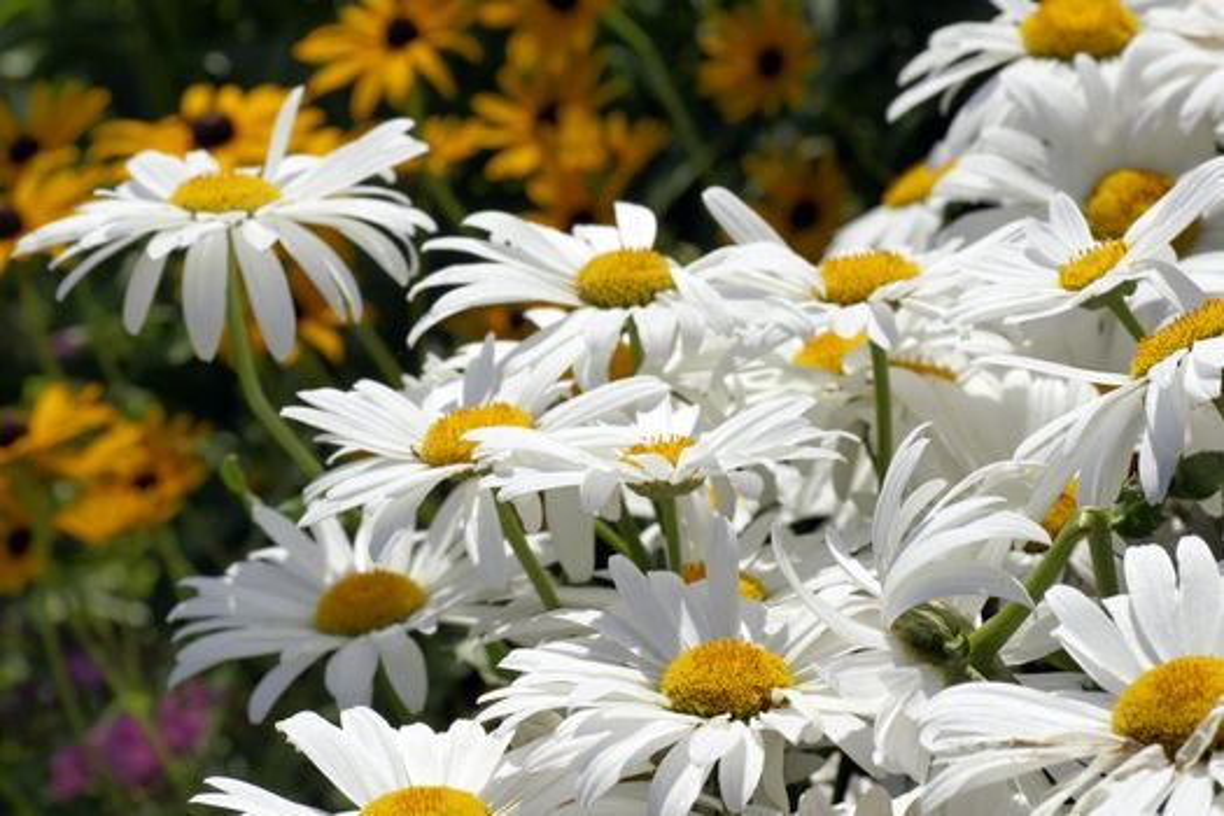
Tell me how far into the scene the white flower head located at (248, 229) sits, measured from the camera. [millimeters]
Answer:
about 730mm
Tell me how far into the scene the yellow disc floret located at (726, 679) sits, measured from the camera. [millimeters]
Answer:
about 604mm
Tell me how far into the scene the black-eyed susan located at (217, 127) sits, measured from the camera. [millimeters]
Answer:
about 979mm
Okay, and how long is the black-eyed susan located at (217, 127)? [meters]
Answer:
about 0.07m
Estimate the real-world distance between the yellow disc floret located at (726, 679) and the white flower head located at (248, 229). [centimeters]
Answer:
about 18cm
